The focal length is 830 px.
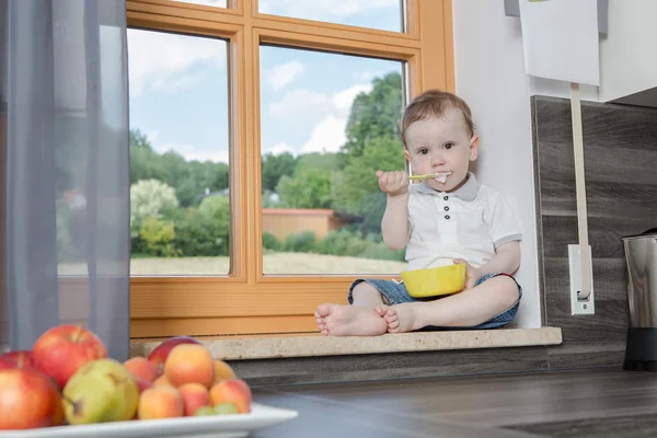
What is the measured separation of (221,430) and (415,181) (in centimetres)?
142

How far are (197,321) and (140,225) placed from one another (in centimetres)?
75

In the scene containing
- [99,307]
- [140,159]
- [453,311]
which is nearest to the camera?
[99,307]

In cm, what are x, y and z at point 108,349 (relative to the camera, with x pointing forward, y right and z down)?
(141, -37, 22)

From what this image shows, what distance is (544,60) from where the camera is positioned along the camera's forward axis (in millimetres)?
1814

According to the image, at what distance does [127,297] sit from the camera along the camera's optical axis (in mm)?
1471

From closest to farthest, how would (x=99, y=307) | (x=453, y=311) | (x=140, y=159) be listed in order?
(x=99, y=307) → (x=453, y=311) → (x=140, y=159)

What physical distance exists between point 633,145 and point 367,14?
724 millimetres

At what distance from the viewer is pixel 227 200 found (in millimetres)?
2023

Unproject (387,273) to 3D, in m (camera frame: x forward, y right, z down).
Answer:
(2.27, 0.16, 0.15)

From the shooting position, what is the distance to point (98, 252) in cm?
145

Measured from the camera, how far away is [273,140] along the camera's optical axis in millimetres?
2082

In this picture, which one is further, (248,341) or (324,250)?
(324,250)

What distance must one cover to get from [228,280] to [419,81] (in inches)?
27.9

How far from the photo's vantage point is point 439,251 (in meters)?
1.84

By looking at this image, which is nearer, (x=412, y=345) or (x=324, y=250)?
(x=412, y=345)

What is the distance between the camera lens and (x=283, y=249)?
2.23 metres

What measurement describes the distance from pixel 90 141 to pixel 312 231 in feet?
3.28

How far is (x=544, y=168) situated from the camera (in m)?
1.85

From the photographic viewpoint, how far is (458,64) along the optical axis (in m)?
2.12

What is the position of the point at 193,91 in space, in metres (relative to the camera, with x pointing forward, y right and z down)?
(2.13, -0.35, -0.33)

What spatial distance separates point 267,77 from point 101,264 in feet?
2.51

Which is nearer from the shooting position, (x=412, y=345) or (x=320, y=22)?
(x=412, y=345)
